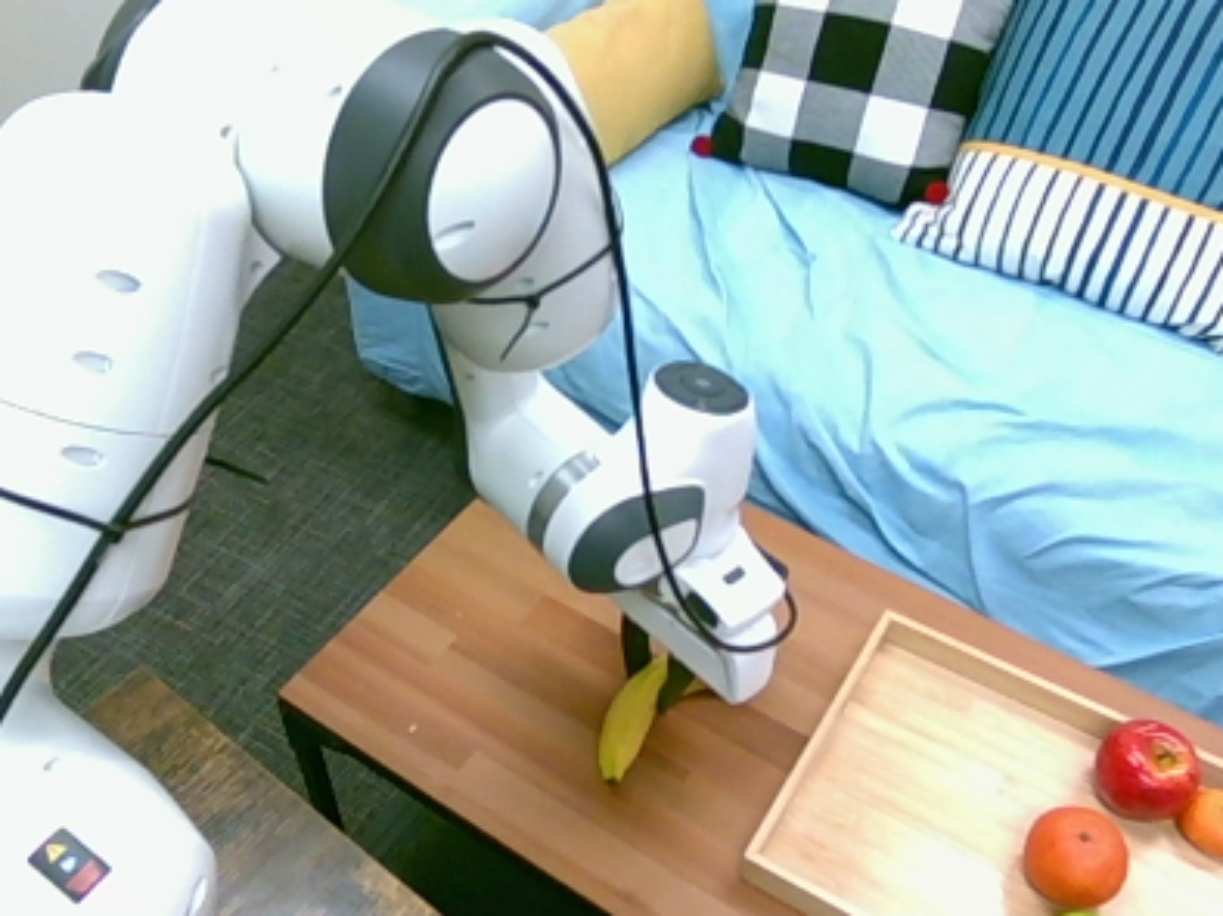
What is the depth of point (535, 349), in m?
0.656
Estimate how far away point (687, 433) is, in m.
0.848
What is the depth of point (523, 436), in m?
0.874
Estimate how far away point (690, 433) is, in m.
0.848
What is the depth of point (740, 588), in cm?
93.7
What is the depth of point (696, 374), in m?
0.879
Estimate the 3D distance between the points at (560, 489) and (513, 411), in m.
0.062
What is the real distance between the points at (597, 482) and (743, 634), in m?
0.191
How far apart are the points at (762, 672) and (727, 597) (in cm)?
8.3
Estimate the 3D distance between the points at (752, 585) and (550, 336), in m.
0.364
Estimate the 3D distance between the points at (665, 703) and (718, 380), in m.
0.331
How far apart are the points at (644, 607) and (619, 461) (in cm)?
21.7
